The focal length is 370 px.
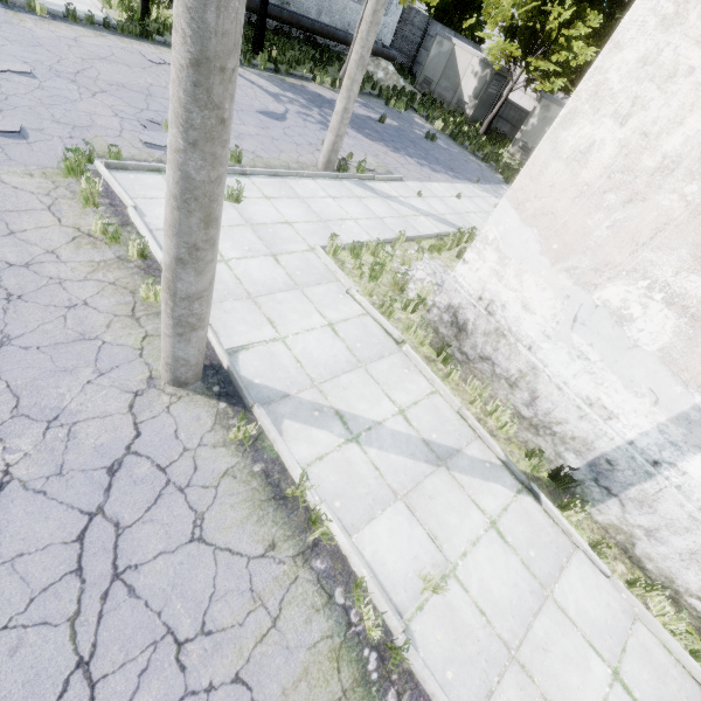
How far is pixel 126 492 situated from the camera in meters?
3.92

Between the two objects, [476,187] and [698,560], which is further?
[476,187]

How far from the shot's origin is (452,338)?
6.86 m

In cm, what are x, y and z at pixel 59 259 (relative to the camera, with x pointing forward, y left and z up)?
(555, 424, 133)

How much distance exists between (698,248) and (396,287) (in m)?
5.00

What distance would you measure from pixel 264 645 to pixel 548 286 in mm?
5511

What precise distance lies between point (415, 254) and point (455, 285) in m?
3.21

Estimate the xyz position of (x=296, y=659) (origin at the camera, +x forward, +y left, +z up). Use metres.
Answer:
(3.51, 0.50, -2.85)

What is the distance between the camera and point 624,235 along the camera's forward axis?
14.9 ft

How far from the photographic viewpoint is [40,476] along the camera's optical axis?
3.76 m

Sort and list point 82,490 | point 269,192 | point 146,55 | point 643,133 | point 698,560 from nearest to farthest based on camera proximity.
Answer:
point 82,490 < point 643,133 < point 698,560 < point 269,192 < point 146,55

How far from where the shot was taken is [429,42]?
2859cm

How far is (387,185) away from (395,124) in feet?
25.9

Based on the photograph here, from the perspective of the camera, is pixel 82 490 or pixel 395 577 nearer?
pixel 82 490

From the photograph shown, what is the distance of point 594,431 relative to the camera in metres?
5.46

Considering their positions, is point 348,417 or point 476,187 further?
point 476,187

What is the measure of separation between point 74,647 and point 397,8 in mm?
35054

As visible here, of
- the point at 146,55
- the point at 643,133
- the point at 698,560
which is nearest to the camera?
the point at 643,133

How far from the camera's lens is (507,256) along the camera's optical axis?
5699 millimetres

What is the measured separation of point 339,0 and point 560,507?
30212 millimetres

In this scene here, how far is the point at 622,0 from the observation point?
2074 centimetres

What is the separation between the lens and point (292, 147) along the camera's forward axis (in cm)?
1139

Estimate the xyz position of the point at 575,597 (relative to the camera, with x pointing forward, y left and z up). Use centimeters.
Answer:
(486, -294, -322)
